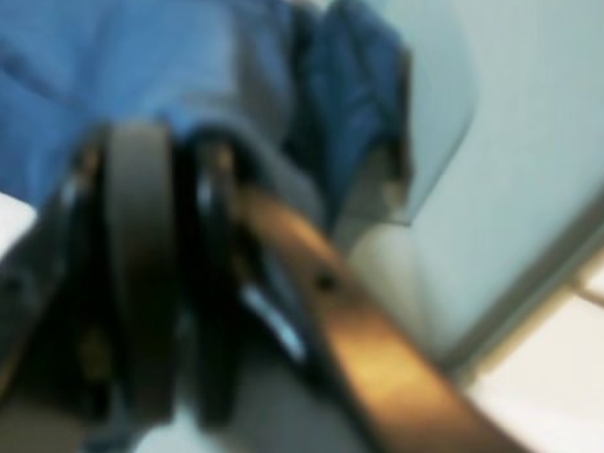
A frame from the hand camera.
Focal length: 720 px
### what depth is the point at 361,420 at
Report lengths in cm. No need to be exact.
Around 7 centimetres

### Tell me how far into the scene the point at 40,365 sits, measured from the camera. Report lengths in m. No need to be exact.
Around 0.08 metres

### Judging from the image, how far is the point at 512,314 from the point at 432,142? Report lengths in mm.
Around 135 millimetres

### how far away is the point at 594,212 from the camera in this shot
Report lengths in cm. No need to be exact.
Around 30 centimetres

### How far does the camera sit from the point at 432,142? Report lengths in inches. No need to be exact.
Around 18 inches

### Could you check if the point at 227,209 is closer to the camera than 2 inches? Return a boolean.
False

